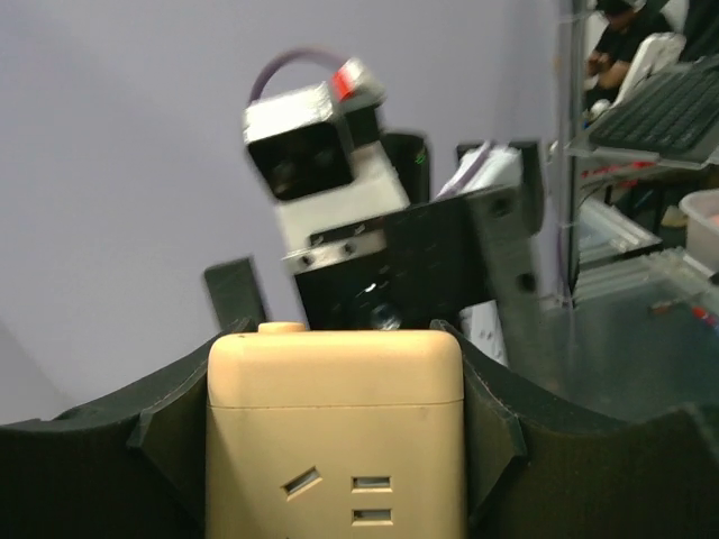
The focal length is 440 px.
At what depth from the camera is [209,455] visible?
0.315 feet

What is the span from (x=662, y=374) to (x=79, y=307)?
1.007 meters

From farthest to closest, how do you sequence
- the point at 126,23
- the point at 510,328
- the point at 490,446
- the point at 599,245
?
the point at 599,245, the point at 126,23, the point at 510,328, the point at 490,446

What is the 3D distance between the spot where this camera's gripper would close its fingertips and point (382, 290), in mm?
39

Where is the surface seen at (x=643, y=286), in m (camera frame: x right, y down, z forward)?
(0.552, 0.024, 0.861)

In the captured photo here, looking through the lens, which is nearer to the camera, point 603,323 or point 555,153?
point 555,153

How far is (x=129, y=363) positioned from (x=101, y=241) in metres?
0.277

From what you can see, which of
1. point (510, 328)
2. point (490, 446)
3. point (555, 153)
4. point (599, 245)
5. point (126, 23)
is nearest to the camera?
point (490, 446)

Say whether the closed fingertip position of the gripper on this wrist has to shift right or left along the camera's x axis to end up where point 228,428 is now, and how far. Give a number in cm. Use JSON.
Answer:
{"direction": "left", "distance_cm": 2.1}

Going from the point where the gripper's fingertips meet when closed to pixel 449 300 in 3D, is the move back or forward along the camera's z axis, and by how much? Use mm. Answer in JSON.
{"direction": "forward", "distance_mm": 31}

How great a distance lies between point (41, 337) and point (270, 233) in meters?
0.489

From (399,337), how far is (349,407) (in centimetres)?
1.8

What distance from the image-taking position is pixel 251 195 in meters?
0.729

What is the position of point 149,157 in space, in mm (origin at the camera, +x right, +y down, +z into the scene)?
(-328, -180, 673)

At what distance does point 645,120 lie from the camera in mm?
602

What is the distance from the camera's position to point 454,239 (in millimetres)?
178

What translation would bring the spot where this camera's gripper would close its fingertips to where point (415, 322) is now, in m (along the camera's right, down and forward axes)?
(0.028, 0.001, 0.034)

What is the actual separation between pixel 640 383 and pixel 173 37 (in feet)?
2.807

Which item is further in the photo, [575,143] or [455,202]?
[575,143]

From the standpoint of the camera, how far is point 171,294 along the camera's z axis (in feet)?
2.669

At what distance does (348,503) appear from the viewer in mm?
88

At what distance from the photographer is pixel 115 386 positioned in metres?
0.911

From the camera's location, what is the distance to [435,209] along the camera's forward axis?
0.583ft

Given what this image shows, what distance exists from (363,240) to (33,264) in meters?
0.793

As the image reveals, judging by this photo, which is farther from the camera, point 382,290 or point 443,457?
point 382,290

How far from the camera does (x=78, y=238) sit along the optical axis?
2.394 feet

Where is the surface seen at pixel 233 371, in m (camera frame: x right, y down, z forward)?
(-0.027, 0.020, 0.092)
